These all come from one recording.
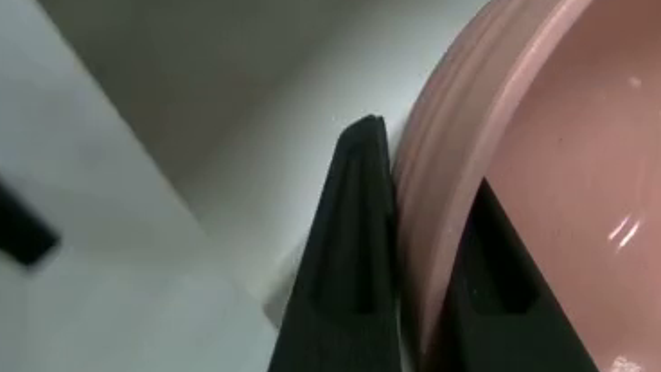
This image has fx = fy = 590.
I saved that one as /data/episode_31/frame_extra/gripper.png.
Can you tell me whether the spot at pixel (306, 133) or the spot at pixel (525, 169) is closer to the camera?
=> the spot at pixel (525, 169)
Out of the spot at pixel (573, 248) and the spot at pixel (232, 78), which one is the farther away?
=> the spot at pixel (232, 78)
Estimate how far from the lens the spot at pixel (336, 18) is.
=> 44.2 centimetres
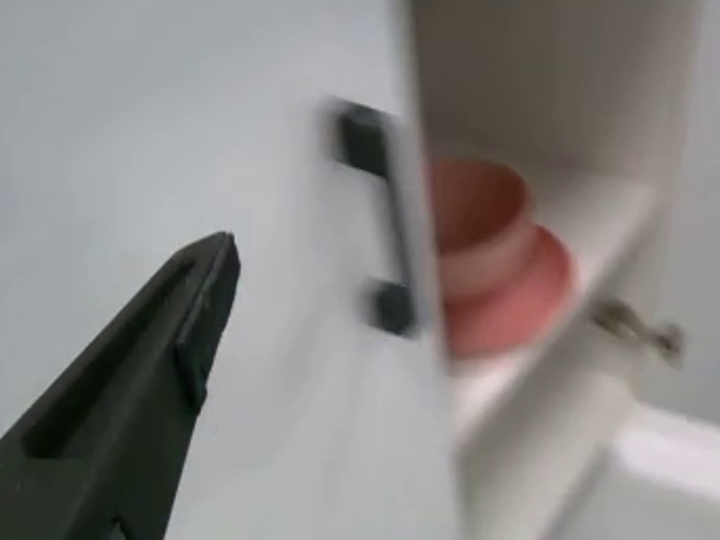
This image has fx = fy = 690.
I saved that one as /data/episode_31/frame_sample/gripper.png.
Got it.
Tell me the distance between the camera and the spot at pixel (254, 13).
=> 17.2 centimetres
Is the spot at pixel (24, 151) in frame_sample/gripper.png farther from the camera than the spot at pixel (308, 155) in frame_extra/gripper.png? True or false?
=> false
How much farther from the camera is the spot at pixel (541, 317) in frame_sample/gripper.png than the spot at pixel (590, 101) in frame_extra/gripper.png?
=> 36.0 centimetres
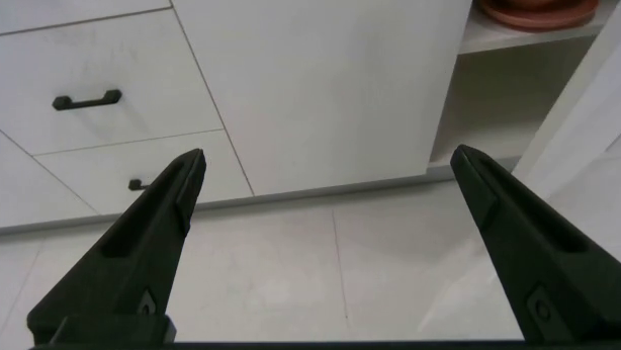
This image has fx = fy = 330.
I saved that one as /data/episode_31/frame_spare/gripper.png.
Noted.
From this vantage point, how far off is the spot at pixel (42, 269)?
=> 82.0 centimetres
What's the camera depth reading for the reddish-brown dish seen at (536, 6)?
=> 54.4 centimetres
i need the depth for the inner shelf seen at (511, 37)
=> 53.0 centimetres
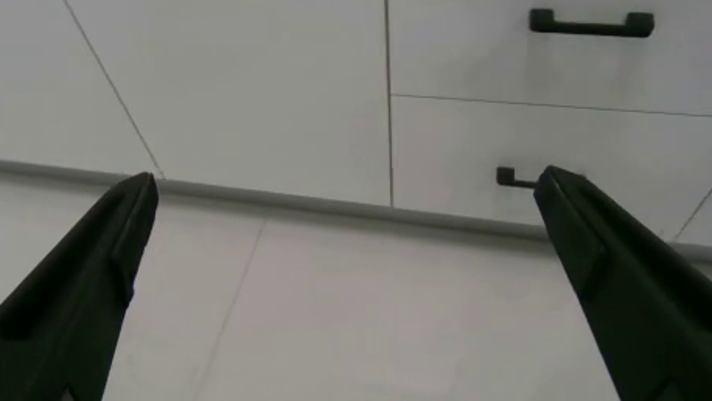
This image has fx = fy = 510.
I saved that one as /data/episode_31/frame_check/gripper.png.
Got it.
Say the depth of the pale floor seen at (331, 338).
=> 75.8 centimetres
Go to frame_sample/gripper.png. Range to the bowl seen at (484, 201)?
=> 60.3 centimetres
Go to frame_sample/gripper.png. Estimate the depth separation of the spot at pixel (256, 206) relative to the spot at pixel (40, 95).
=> 5.4 centimetres
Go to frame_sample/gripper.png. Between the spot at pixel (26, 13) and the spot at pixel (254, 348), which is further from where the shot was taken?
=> the spot at pixel (254, 348)
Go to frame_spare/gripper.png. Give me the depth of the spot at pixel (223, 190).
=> 72.9 centimetres
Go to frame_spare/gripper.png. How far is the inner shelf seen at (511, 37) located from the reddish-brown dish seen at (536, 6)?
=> 7.6 centimetres
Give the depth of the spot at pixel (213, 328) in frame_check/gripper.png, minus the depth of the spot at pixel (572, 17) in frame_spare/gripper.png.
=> 25.2 centimetres
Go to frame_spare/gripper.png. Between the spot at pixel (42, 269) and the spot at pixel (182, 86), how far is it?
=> 67.9 centimetres
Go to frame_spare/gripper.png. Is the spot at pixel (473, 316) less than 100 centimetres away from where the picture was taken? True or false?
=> true
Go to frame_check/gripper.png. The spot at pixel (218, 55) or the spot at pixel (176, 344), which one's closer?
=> the spot at pixel (218, 55)
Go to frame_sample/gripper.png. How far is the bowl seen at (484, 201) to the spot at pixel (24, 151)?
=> 49.4 centimetres
